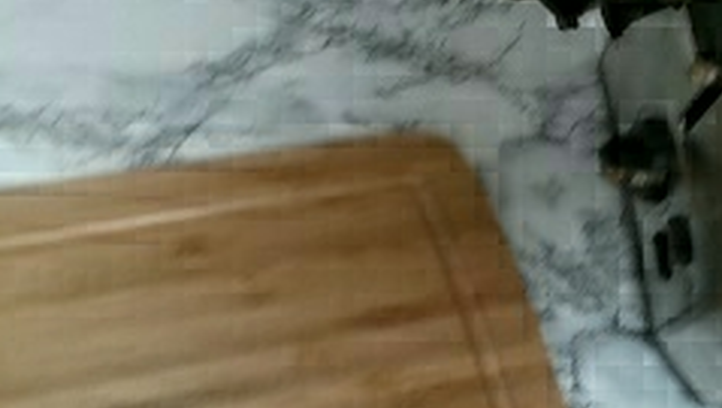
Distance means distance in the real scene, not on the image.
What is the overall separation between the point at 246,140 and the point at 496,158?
3.93 inches

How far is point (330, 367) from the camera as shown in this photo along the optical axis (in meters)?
0.321

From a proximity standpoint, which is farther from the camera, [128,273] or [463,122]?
[463,122]

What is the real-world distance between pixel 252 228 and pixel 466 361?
90 millimetres

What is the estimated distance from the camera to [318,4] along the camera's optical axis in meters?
0.392

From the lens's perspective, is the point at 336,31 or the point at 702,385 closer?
the point at 702,385

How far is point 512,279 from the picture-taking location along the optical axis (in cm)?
33.7

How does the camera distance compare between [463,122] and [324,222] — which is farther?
[463,122]

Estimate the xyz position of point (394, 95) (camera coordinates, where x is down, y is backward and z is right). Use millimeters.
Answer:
(-44, -379, 14)

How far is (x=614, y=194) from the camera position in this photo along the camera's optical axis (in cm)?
37.0

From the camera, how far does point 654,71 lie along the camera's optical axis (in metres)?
0.310

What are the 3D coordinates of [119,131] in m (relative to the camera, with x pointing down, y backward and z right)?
(-0.028, -0.368, -0.093)

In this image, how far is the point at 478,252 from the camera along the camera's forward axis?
1.114ft

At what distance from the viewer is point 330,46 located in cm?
38.6

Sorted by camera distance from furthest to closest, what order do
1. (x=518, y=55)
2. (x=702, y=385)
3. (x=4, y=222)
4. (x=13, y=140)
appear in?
(x=518, y=55), (x=13, y=140), (x=4, y=222), (x=702, y=385)

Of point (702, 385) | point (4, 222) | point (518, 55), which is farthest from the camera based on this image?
point (518, 55)

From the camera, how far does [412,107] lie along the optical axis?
1.241ft

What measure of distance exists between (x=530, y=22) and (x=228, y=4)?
127mm

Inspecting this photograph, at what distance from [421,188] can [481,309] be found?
0.165ft

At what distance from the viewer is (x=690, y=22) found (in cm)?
21.6

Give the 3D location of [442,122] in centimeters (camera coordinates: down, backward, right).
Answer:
(-3.3, -37.6, 3.3)

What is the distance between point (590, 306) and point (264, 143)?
14.2 centimetres

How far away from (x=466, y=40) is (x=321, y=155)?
0.290 feet
